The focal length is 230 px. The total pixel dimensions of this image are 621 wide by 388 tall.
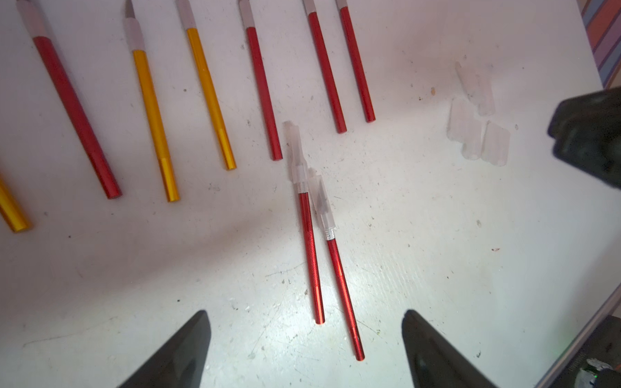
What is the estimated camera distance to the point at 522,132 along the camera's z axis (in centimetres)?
27.7

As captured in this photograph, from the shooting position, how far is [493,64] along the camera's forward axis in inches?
10.52

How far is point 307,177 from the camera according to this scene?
175mm

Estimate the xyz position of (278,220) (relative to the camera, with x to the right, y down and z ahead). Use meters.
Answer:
(-0.024, 0.019, 0.174)

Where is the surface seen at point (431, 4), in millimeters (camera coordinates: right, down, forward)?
(124, -183, 240)

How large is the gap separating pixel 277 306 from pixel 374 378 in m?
0.105

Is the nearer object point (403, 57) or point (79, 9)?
point (79, 9)

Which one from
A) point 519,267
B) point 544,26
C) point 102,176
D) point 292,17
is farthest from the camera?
point 544,26

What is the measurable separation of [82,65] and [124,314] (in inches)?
5.74

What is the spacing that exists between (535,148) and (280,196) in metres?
0.315

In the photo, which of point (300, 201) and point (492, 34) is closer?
point (300, 201)

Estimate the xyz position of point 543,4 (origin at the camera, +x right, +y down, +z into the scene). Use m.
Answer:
(0.302, -0.231, 0.307)

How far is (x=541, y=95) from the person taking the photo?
0.960 feet

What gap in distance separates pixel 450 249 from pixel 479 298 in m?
0.060

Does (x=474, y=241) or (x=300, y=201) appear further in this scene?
(x=474, y=241)

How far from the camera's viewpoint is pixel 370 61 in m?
0.211

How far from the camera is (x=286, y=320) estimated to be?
172 mm

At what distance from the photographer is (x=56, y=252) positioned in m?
0.130

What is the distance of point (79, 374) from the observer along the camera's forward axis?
130mm

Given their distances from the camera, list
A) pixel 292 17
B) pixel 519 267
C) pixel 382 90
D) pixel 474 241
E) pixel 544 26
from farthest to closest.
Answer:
1. pixel 544 26
2. pixel 519 267
3. pixel 474 241
4. pixel 382 90
5. pixel 292 17

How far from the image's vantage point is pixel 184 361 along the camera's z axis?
7.5 centimetres

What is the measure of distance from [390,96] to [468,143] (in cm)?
10.3
